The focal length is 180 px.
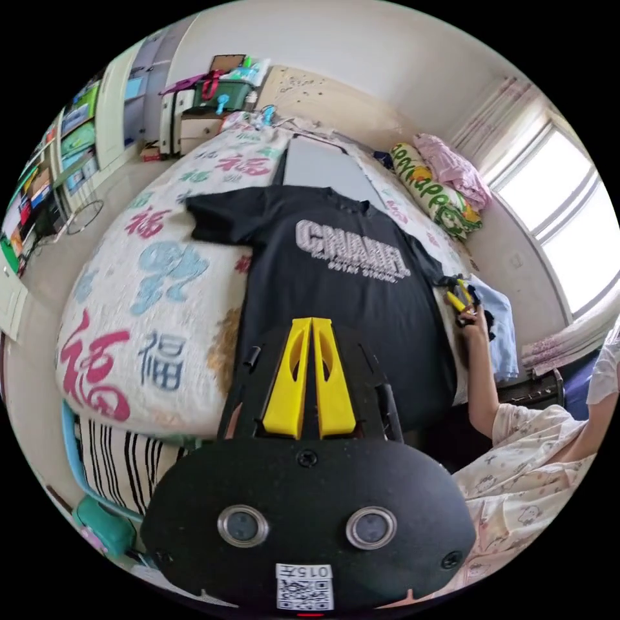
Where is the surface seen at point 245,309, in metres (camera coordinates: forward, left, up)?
(0.392, 0.150, 0.016)

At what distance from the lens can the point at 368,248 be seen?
0.636m

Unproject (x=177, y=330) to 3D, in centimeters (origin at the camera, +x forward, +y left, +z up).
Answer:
(33.1, 29.1, -2.9)

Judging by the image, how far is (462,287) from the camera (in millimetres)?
712

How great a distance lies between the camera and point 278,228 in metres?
0.517

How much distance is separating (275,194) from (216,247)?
1.114 ft

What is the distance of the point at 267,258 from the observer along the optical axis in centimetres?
46.4

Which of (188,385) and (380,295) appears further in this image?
(380,295)

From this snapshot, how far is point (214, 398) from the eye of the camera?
307 millimetres

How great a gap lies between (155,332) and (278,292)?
0.986 ft

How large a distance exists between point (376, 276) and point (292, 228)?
0.318 metres

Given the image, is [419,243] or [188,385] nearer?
[188,385]

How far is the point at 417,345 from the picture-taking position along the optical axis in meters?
0.541

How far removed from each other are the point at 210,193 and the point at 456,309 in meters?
1.220

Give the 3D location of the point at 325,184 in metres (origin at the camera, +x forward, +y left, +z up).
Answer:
(0.773, -0.066, 0.666)

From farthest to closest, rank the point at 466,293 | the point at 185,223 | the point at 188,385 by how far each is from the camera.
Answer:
the point at 466,293 → the point at 185,223 → the point at 188,385

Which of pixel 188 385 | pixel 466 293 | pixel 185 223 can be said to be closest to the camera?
pixel 188 385

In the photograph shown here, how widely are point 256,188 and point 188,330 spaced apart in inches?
22.85

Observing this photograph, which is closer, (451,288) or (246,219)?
(246,219)

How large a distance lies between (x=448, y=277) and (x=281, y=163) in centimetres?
108.3

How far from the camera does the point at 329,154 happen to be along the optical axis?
43.39 inches

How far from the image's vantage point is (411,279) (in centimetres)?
66.9

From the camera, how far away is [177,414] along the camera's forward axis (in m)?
0.276
